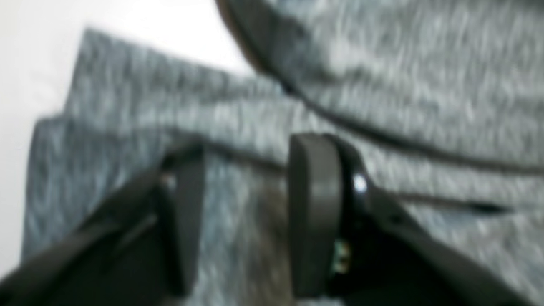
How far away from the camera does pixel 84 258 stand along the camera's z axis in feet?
0.22

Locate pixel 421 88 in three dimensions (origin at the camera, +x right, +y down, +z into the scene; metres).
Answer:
(0.061, -0.026, 0.165)

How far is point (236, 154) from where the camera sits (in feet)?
0.45

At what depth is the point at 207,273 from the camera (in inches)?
4.77

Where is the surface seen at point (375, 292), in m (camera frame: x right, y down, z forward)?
(0.023, 0.031, 0.085)

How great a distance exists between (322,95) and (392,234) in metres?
0.08

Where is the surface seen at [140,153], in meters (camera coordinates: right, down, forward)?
(-0.043, 0.000, 0.124)

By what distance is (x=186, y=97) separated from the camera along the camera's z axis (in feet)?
0.47

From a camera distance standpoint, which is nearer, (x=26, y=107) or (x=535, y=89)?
(x=26, y=107)

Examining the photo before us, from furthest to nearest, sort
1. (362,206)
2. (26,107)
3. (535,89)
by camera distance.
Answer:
(535,89) → (26,107) → (362,206)

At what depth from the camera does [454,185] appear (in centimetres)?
16.0

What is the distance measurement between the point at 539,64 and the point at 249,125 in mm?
138

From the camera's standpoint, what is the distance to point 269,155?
0.14m

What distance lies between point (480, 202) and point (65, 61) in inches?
6.63

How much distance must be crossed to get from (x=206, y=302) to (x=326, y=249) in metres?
0.05

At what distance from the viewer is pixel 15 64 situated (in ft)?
0.43

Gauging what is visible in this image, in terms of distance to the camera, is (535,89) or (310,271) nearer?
(310,271)

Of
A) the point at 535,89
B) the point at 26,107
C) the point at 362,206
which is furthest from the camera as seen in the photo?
the point at 535,89

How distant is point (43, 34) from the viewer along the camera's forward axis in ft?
0.45

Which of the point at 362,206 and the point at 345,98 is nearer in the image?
the point at 362,206

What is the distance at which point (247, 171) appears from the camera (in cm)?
13.5

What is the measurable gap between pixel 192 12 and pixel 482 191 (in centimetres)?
13.6

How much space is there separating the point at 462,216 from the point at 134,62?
0.14 metres
